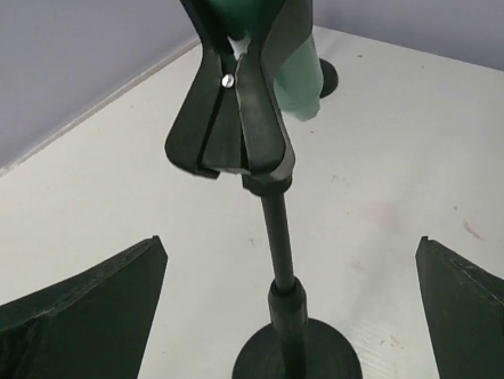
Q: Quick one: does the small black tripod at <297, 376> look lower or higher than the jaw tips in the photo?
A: lower
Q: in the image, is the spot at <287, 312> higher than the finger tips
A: no
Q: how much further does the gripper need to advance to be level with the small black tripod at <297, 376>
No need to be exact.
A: 4 cm
